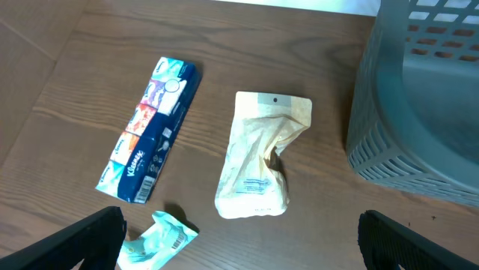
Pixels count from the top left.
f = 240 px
> How far forward must the end effector still travel before its fingertips come level with the blue tissue pack at (150, 139)? Report lengths in meters. Reply in plain English.
Approximately 0.296 metres.
> how far r the fingers from the small teal packet at (159, 236)
Report lengths in meters. Reply in plain English.
That's about 0.341 metres.
> Check the distance from my fingertips to the beige pouch at (260, 153). Report lengths in meters. Reply in plain English.
It measures 0.294 metres.
